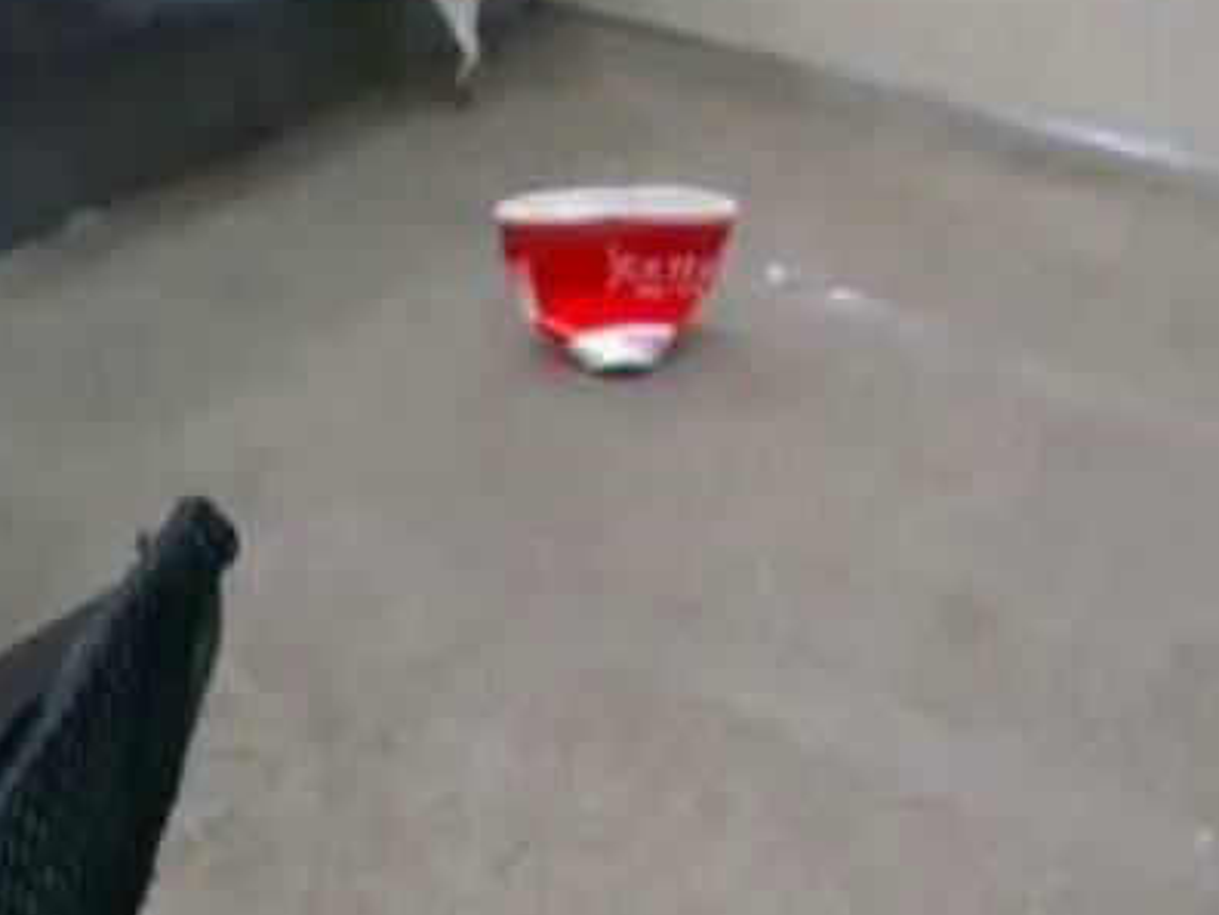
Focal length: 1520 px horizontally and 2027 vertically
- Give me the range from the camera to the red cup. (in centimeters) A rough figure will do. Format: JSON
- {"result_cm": 101}
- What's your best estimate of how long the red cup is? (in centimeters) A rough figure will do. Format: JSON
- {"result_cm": 14}
